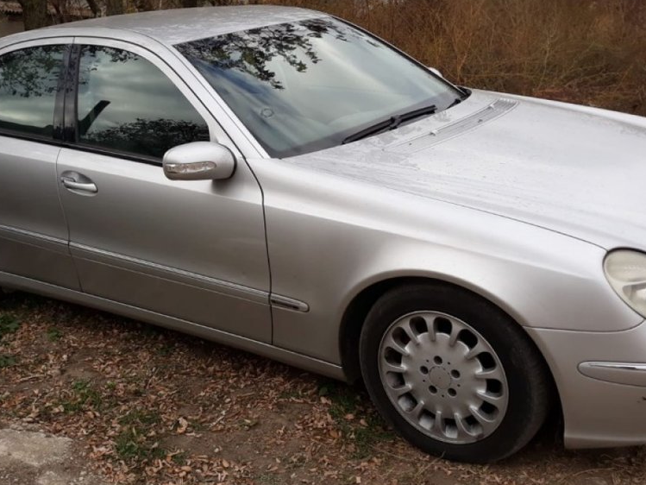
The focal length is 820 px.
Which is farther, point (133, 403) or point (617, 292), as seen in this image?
point (133, 403)

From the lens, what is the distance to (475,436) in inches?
117

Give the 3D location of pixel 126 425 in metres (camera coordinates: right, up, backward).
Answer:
(-0.83, -0.77, -3.45)

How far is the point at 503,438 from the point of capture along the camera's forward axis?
2901mm

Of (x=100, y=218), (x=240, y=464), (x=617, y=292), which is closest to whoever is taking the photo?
(x=617, y=292)

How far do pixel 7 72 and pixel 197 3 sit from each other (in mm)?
7120

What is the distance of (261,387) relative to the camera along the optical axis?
146 inches

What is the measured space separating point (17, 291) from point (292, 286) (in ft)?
7.79

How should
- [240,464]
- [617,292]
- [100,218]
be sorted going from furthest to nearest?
[100,218], [240,464], [617,292]

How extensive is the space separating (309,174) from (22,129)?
1787mm

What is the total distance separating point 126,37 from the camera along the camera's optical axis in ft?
12.6

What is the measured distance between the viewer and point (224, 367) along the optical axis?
390cm

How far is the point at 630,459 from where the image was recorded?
3.02m

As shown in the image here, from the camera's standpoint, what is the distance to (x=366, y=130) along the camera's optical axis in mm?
3551

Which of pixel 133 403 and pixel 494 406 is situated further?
pixel 133 403

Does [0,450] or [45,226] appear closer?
[0,450]

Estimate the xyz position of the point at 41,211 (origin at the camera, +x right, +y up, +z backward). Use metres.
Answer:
(-1.39, 0.16, -4.00)

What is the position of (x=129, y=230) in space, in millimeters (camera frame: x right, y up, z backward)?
(-865, 52, -3649)

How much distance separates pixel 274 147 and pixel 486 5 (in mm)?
6713

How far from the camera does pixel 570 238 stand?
2.65 m

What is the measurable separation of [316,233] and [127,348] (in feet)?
5.24

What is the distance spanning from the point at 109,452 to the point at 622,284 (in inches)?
79.6

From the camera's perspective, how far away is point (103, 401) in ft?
12.0
